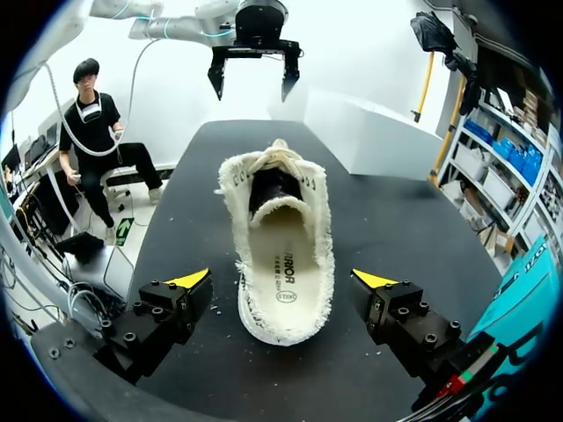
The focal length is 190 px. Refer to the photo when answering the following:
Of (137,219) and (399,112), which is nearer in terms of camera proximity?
(137,219)

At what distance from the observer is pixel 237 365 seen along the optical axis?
0.359 feet

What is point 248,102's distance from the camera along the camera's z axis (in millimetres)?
1304

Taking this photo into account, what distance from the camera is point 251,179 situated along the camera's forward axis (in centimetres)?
18.8

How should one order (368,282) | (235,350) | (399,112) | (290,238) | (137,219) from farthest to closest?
1. (399,112)
2. (137,219)
3. (290,238)
4. (235,350)
5. (368,282)

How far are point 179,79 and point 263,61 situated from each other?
68.6 cm

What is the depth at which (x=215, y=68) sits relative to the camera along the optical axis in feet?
0.61

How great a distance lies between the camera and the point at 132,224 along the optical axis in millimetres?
1073

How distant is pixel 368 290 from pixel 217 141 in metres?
0.47

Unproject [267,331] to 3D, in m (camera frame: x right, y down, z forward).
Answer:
(-0.010, 0.082, 0.104)

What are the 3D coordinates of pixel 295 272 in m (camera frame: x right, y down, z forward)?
(0.011, 0.056, 0.158)

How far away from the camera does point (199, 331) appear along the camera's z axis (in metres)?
0.13

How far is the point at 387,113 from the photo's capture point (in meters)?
0.53

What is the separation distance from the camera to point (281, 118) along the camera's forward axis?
56.31 inches

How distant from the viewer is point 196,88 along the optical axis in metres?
1.13

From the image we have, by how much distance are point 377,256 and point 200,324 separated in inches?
8.61

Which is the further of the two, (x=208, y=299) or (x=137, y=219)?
(x=137, y=219)

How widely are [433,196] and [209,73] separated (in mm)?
539

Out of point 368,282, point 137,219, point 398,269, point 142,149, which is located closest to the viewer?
point 368,282

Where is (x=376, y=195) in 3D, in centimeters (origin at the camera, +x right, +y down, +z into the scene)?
(17.9, -2.5, 32.2)

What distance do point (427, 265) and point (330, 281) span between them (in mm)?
196

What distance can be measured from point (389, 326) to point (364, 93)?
1.76 meters

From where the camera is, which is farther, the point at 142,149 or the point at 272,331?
the point at 142,149
